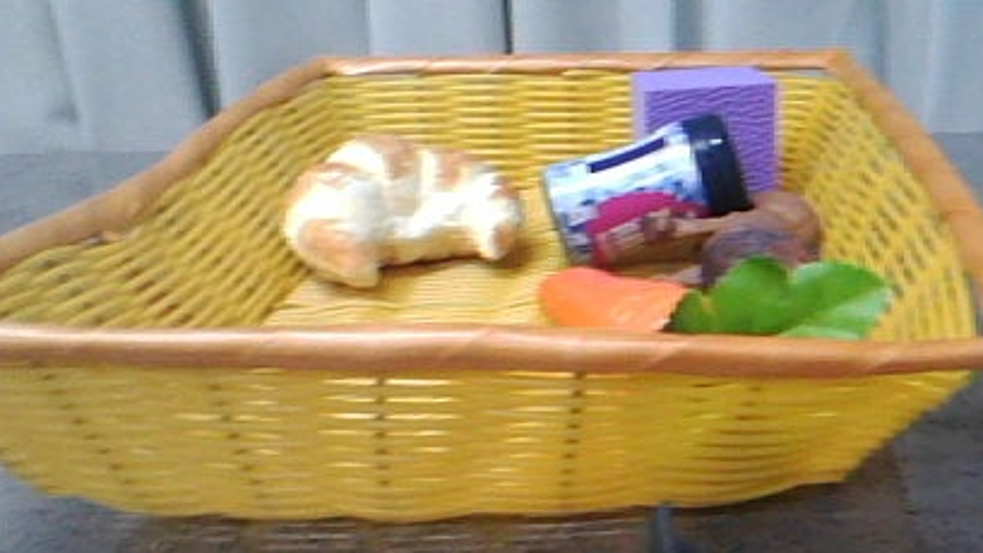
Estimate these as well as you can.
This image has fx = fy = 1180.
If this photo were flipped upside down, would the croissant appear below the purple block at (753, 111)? No
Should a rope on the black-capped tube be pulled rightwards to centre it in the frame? No
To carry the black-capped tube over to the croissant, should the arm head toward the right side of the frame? No
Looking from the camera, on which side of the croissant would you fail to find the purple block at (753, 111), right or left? Left
